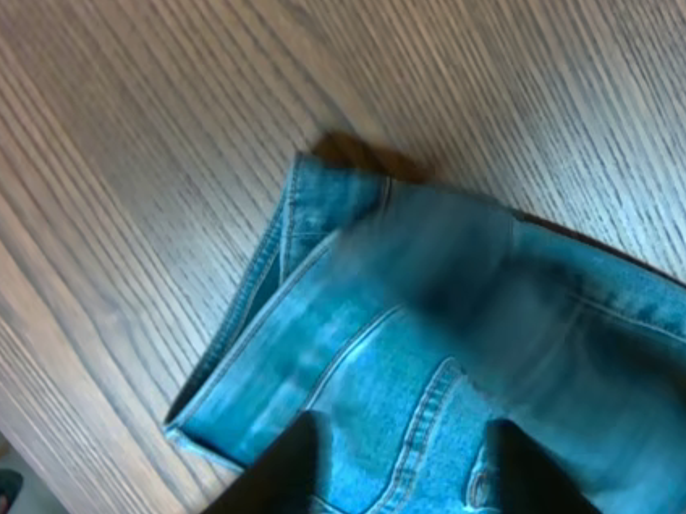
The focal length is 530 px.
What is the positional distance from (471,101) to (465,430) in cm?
13.6

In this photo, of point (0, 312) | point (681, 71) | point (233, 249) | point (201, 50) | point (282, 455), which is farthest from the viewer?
point (0, 312)

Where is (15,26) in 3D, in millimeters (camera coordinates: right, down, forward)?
(-141, -100, 245)

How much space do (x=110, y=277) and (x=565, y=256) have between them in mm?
212

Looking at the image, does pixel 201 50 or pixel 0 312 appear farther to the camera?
pixel 0 312

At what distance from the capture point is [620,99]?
19.0 centimetres

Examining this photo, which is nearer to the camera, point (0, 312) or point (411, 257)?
point (411, 257)

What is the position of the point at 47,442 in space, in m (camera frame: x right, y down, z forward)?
(-0.159, 0.101, 0.308)

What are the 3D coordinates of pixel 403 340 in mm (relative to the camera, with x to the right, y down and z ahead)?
(25, 33, 210)

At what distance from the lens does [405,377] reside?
8.43 inches

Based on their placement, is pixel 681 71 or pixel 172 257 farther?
pixel 172 257

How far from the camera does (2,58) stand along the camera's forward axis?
0.824 ft

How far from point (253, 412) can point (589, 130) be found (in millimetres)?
193

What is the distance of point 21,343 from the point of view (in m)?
0.293

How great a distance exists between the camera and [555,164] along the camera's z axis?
0.203 metres

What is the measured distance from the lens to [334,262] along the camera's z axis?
215 mm

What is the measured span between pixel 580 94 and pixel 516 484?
0.556 ft

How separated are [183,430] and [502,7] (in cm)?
24.6

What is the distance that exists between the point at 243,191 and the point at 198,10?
7.6 cm

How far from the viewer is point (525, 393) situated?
8.11 inches

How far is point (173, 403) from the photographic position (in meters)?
0.280

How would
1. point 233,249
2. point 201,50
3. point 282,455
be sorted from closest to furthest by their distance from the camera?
1. point 282,455
2. point 201,50
3. point 233,249

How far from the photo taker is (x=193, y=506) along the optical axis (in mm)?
298
